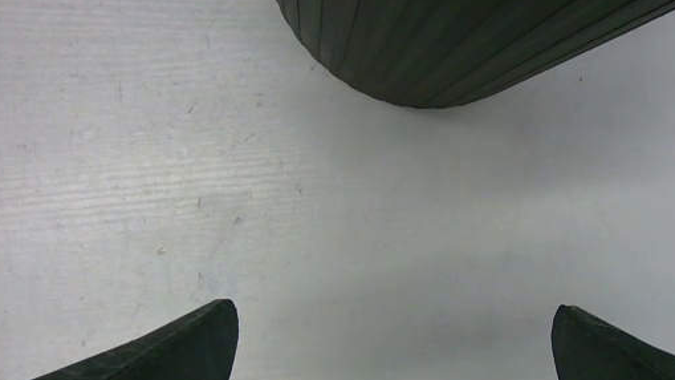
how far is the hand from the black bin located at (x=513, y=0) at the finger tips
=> Roughly 94 millimeters
